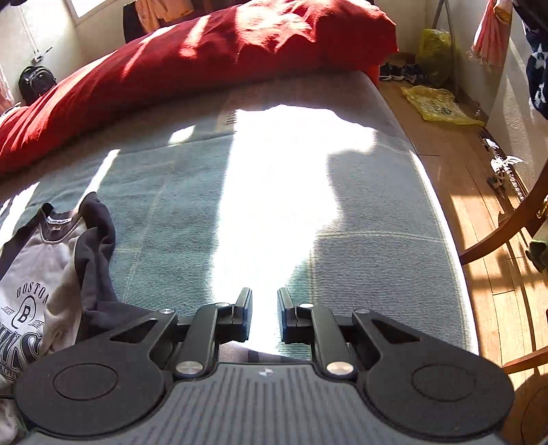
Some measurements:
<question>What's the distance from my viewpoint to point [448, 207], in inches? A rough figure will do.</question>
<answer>About 32 inches.</answer>
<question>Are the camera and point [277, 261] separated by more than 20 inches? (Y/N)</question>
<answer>N</answer>
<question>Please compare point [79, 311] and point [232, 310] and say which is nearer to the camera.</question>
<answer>That's point [232, 310].</answer>
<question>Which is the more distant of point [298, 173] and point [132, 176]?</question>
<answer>That's point [132, 176].</answer>
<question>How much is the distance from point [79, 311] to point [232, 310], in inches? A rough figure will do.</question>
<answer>I'd say 9 inches.</answer>
